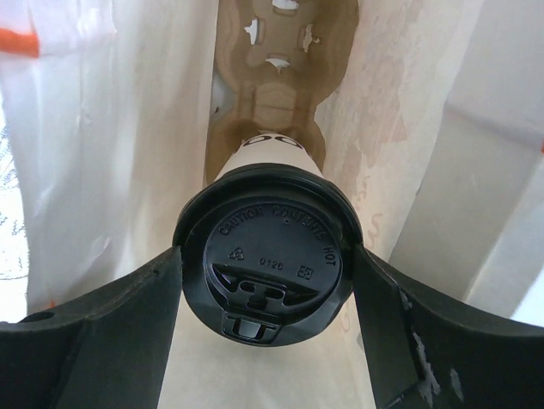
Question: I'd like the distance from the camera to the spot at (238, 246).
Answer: 139 mm

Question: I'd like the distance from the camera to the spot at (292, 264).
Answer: 140 mm

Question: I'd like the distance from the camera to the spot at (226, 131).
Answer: 398 mm

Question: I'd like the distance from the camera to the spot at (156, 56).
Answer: 348 mm

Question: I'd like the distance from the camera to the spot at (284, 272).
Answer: 141 mm

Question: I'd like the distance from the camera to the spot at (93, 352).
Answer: 71 mm

